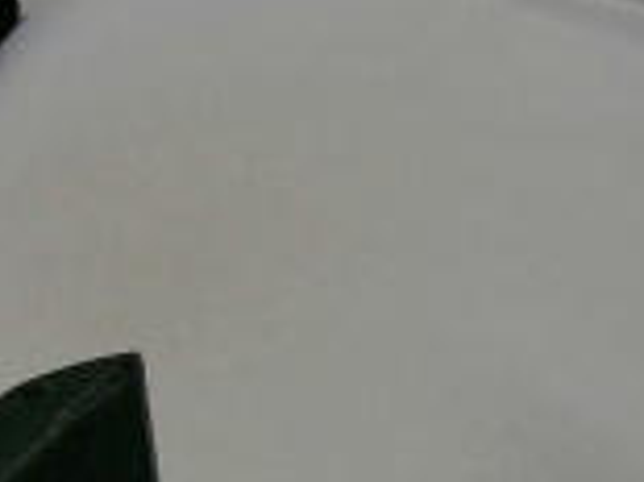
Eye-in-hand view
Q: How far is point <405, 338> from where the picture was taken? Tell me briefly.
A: Estimated at 0.199 metres.
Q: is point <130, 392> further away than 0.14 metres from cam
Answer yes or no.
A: No
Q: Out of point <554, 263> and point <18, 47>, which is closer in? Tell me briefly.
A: Looks like point <554, 263>.
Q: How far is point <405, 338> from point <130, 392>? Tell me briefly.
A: Just about 0.115 metres.
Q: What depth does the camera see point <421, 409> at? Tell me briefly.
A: It's about 0.184 metres away.
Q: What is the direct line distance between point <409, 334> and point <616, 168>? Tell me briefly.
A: Looks like 0.065 metres.
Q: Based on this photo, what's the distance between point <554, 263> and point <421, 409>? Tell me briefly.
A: 0.045 metres or so.
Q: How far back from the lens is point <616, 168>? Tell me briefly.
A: It's 0.211 metres away.
